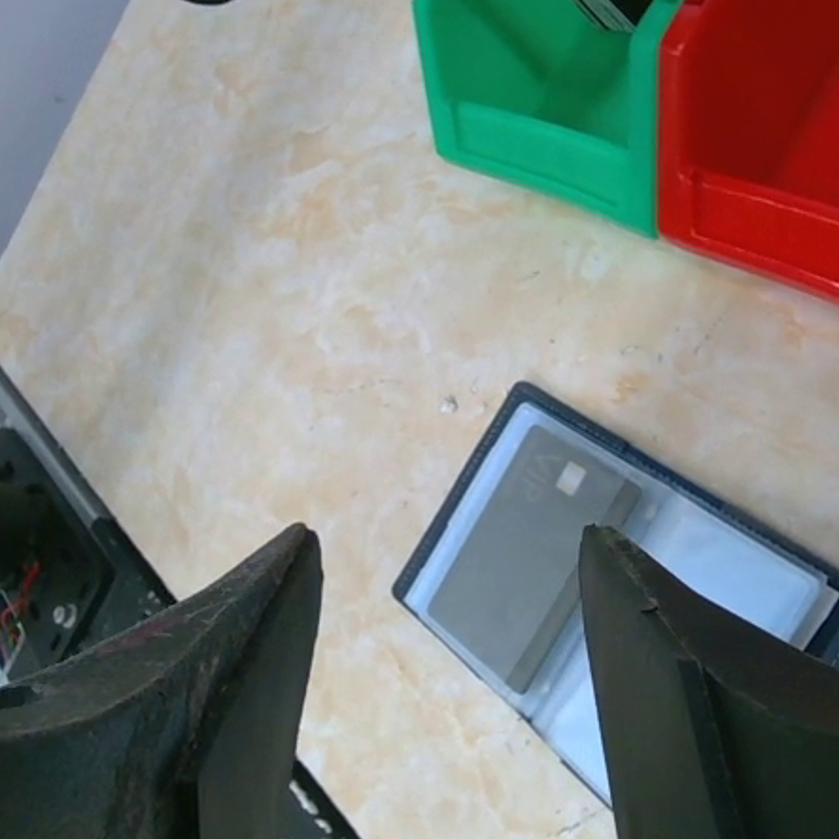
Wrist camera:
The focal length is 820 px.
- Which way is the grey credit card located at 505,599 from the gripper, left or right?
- I'd say right.
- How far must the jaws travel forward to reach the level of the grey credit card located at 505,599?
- Still 65 millimetres.
